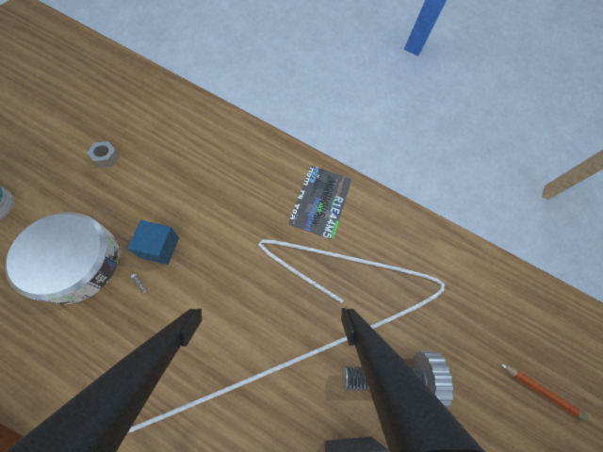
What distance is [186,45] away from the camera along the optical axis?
5.193 feet

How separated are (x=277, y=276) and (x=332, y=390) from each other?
121mm

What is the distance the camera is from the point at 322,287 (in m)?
0.323

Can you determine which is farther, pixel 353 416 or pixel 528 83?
pixel 528 83

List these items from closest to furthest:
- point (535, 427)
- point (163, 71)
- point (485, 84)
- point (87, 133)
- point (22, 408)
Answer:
point (22, 408), point (535, 427), point (87, 133), point (163, 71), point (485, 84)

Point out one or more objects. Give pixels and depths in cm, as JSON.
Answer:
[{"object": "nut", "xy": [101, 150], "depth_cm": 35.9}, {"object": "card", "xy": [320, 202], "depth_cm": 36.5}, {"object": "can", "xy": [62, 259], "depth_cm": 27.9}, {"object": "bolt", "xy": [424, 368], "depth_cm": 27.6}, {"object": "pencil", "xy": [547, 394], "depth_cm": 29.8}, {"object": "block", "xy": [154, 242], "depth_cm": 29.7}]

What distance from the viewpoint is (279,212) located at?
0.356m

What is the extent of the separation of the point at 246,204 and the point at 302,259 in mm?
92

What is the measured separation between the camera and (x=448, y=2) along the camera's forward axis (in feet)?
6.385

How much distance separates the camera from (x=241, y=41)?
163.2 cm

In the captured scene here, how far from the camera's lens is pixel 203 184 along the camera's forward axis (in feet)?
1.185

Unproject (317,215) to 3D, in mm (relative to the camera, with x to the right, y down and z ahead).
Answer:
(18, -13, 358)

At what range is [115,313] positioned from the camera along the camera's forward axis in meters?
0.298

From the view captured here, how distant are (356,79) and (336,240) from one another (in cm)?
149.7

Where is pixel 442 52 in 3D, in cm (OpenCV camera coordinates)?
(80.3, -99.1, 175.2)

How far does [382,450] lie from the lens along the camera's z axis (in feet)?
0.780

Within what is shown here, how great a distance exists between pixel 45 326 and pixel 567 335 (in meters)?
0.529

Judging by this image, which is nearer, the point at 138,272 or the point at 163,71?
the point at 138,272
